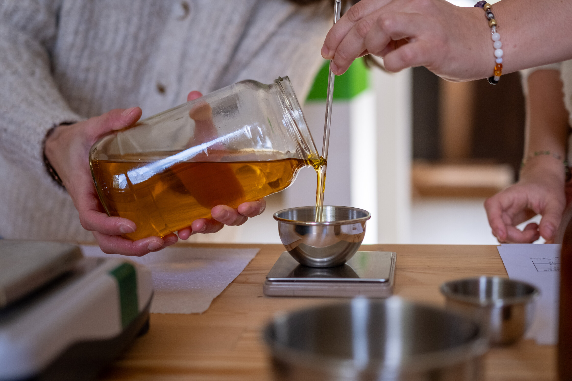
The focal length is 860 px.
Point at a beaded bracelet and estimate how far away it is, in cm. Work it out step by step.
Location: (46, 159)
Edge pixels: (53, 180), (55, 125)
Size in pixels = √((55 − 53)² + (180 − 125)²) = 55 px
Physical size ≈ 5.5 cm
Depth = focal length × physical size ÷ size in pixels = 860 × 5.5 ÷ 55 = 86.0 cm
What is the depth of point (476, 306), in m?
0.57
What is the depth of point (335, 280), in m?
0.69
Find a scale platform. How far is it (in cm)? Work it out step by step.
Location: (333, 279)
Edge pixels: (263, 283), (393, 272)
Size in pixels = √((393 − 263)² + (283 − 272)²) = 130 px
Physical size ≈ 10.5 cm
Depth = focal length × physical size ÷ size in pixels = 860 × 10.5 ÷ 130 = 69.5 cm
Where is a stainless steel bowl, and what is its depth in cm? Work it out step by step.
Location: (321, 234)
Edge pixels: (279, 234), (365, 233)
Size in pixels = √((365 − 279)² + (234 − 233)²) = 86 px
Physical size ≈ 7.1 cm
Depth = focal length × physical size ÷ size in pixels = 860 × 7.1 ÷ 86 = 71.0 cm
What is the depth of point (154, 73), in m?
1.05
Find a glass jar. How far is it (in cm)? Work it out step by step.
Location: (202, 157)
Edge pixels: (99, 195), (304, 120)
Size in pixels = √((304 − 99)² + (195 − 120)²) = 218 px
Physical size ≈ 18.4 cm
Depth = focal length × physical size ÷ size in pixels = 860 × 18.4 ÷ 218 = 72.6 cm
